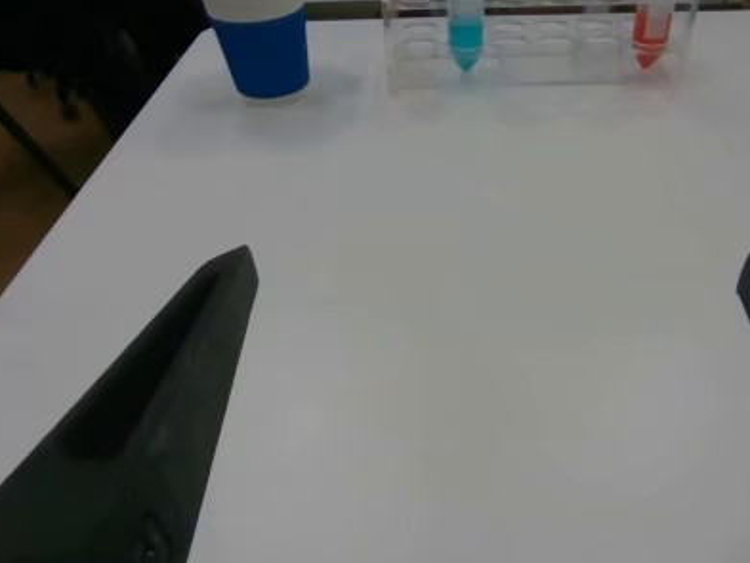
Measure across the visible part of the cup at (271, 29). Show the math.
True size ≈ 6.3 cm
Edges: (217, 32), (305, 28)
Size in the image = √((305 − 217)² + (32 − 28)²) = 88 px
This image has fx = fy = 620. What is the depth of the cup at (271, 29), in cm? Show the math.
Distance from the camera = focal length × true size / size in the image = 620 × 6.3 / 88 = 44.4 cm
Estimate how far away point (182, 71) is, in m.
0.534
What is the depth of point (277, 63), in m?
0.462
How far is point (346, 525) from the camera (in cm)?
23.5
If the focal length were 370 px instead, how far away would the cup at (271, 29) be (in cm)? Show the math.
Distance from the camera = focal length × true size / size in the image = 370 × 6.3 / 88 = 26.5 cm
